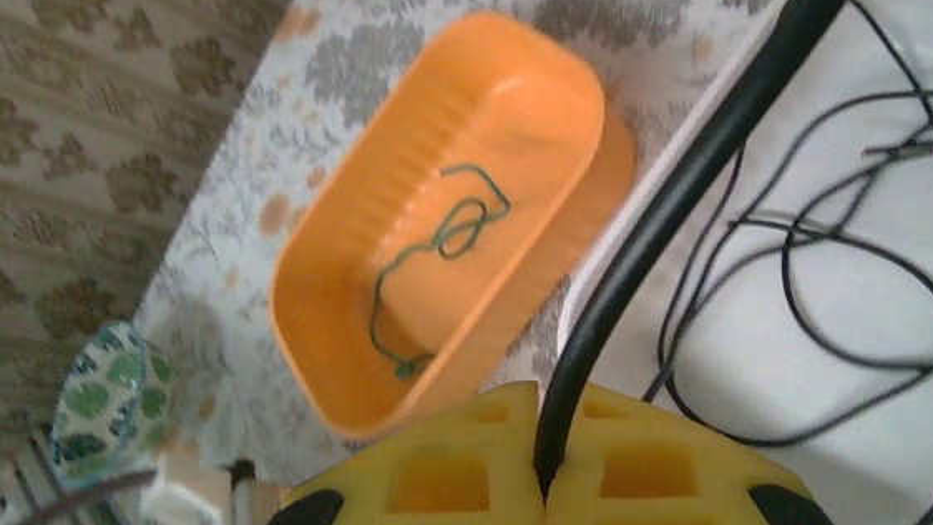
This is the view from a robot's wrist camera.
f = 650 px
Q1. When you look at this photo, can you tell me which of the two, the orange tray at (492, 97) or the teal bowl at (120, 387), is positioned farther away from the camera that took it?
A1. the teal bowl

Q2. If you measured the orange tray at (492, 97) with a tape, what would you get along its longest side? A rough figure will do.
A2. around 9 inches

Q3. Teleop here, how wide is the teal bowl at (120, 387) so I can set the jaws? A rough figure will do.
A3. around 5 inches

